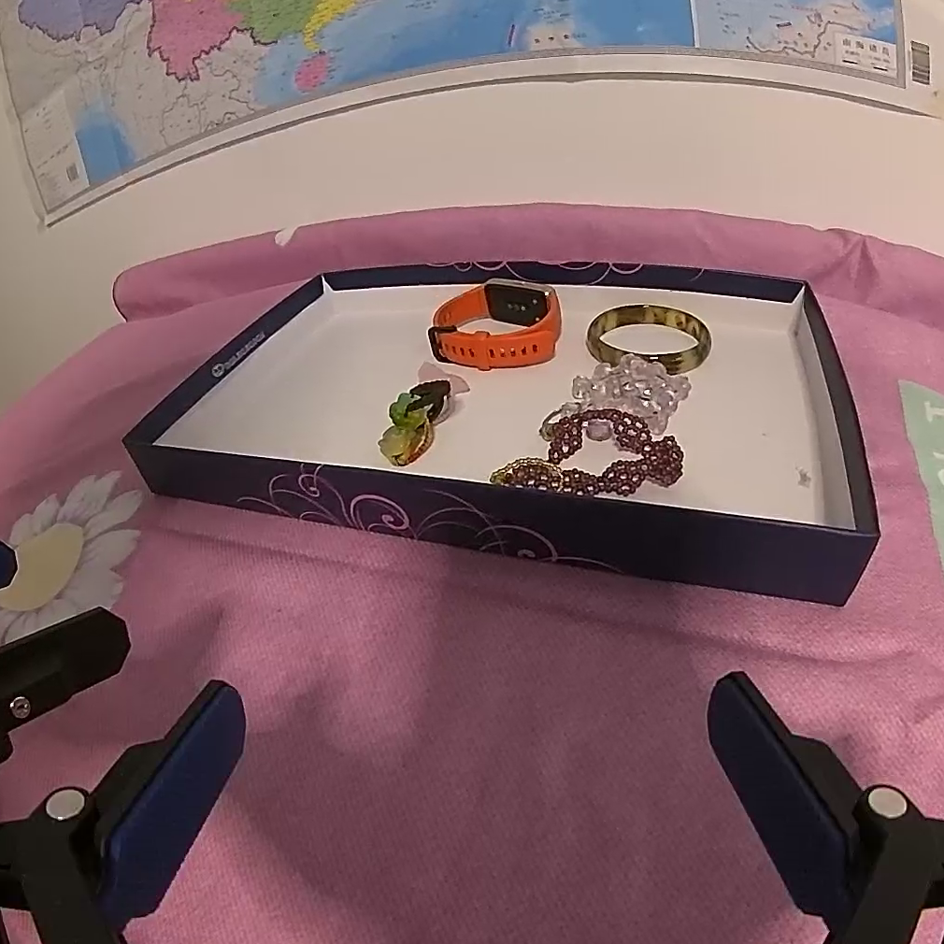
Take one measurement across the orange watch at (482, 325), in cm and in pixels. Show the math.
Actual size ≈ 6.4 cm
Opposite edges: (428, 331), (559, 318)
Size in pixels = √((559 − 428)² + (331 − 318)²) = 132 px
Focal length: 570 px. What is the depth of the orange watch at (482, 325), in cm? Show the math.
Depth = focal length × actual size / size in pixels = 570 × 6.4 / 132 = 27.6 cm
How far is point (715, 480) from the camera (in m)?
0.194
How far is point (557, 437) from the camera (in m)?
0.216
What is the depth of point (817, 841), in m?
0.061
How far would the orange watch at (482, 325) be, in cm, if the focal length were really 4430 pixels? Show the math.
Depth = focal length × actual size / size in pixels = 4430 × 6.4 / 132 = 214.8 cm
